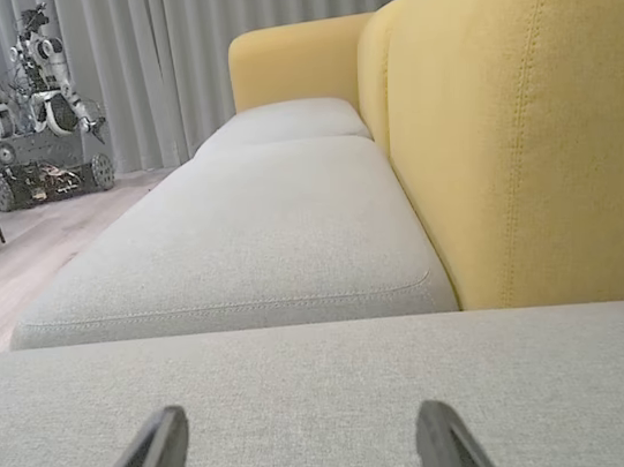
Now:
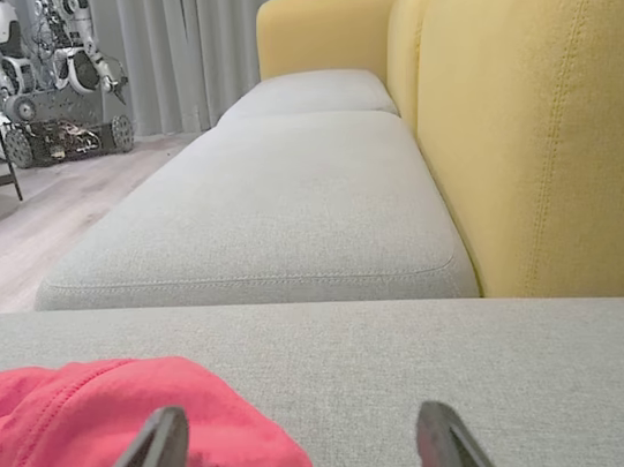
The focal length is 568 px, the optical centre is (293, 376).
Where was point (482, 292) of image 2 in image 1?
[460, 305]
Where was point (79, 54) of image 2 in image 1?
[56, 97]
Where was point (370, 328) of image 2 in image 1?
[344, 348]
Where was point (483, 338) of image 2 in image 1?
[459, 351]
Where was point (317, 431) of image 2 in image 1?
[290, 457]
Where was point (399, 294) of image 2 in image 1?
[377, 313]
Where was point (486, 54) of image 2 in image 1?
[447, 72]
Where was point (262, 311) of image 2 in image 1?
[235, 338]
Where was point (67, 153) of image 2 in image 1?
[48, 194]
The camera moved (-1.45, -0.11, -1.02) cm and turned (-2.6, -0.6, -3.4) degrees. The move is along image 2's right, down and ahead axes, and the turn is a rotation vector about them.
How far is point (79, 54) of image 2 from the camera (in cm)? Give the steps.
Same point in image 1: (56, 97)
Lens distortion: small
With the camera's turn undone = (56, 97) rotated by (2.6, 0.6, 3.4) degrees = (75, 52)
Parallax in x = 75 - 79 = -4 px, too small to triangulate
Estimated depth: about 314.8 cm
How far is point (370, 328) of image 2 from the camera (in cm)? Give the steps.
Same point in image 1: (344, 348)
Lens distortion: small
With the camera's turn undone = (344, 348) rotated by (2.6, 0.6, 3.4) degrees = (353, 325)
Parallax in x = 353 - 370 = -17 px
Pixels from centre = 353 - 293 = 60 px
Depth = (focal length * move right - pixels from centre * move ahead) / parallax = (568 * (-1.45) - 60 * (-1.02)) / (-17) = (-823.6 - (-61.2)) / (-17) = -762.4 / (-17) = 44.8 cm
